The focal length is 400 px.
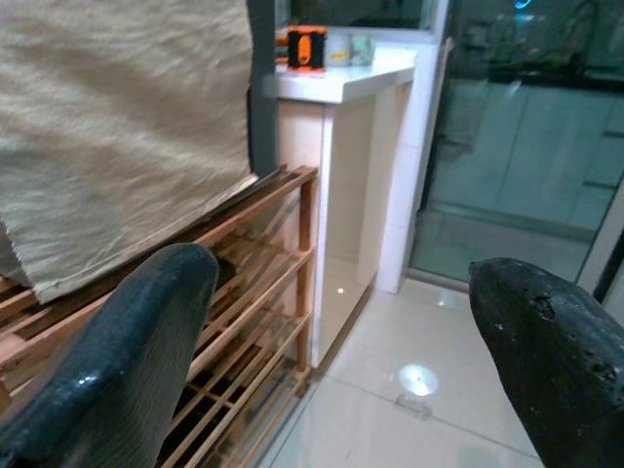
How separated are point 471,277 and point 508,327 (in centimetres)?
2.0

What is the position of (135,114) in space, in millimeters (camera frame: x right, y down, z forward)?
(-175, -112, 383)

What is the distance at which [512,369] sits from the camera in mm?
82

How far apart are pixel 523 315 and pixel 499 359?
0.01 meters

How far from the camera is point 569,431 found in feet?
0.22

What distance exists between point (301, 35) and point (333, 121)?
0.712ft

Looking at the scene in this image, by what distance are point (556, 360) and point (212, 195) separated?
0.48 m

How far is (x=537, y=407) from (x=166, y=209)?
427 millimetres

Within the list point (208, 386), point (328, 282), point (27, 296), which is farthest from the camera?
point (328, 282)

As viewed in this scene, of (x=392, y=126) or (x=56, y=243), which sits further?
(x=392, y=126)

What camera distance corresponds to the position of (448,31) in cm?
107.0

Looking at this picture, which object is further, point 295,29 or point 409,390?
point 409,390

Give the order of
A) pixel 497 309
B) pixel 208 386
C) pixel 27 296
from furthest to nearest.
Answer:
pixel 208 386 > pixel 27 296 > pixel 497 309

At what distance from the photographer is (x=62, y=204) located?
0.34 m

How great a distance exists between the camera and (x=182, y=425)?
695mm

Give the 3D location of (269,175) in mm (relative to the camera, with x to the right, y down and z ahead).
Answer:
(-74, -88, 657)

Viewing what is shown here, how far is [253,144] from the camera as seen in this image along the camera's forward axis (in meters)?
0.58

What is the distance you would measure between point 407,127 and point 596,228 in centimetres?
64.5

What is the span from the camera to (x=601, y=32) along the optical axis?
1003mm

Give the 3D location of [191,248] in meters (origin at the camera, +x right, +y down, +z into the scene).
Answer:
(-0.028, 0.004, 0.091)

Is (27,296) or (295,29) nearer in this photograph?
(27,296)

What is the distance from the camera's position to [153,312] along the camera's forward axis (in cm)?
6.7

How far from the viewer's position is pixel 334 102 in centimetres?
69.7
